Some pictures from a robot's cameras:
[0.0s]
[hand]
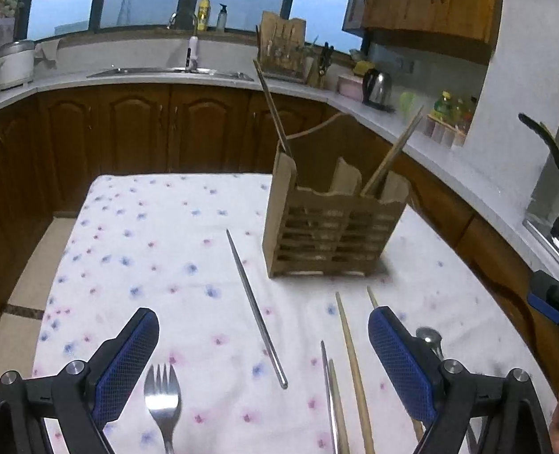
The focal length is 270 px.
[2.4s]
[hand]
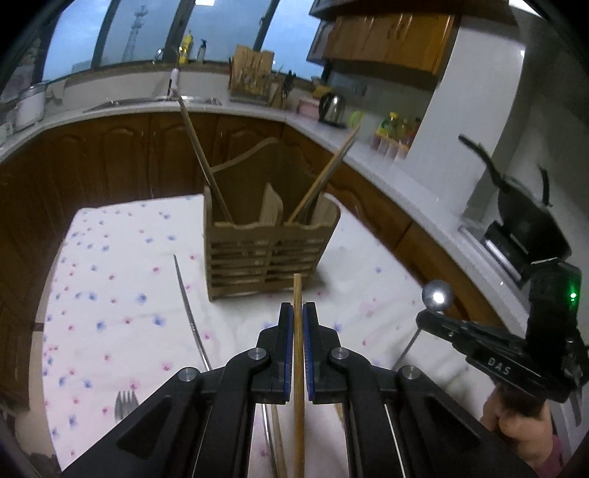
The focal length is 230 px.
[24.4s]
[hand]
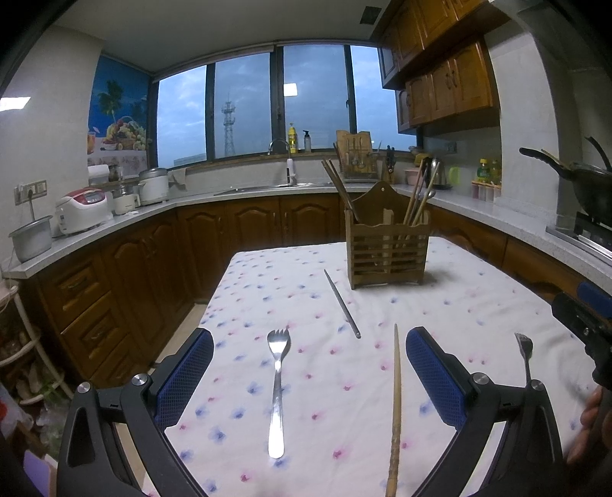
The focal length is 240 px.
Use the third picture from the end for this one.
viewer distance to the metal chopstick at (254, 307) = 28.4 centimeters.
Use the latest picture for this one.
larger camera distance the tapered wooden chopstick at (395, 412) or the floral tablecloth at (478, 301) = The floral tablecloth.
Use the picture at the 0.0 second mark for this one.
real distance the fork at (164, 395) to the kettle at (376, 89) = 154.0 centimeters.
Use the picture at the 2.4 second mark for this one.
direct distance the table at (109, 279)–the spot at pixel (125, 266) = 3.4 centimeters.
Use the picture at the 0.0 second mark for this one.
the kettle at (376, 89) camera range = 128.5 centimeters.
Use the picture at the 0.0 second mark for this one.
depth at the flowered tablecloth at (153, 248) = 32.2 centimeters.
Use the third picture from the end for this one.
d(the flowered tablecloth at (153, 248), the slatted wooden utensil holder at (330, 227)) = 21.7 centimeters.
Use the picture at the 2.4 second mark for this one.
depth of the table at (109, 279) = 24.4 centimeters.
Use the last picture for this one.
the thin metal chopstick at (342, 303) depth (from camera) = 38.1 centimeters.
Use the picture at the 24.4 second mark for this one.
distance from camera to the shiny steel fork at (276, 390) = 22.9 centimeters.
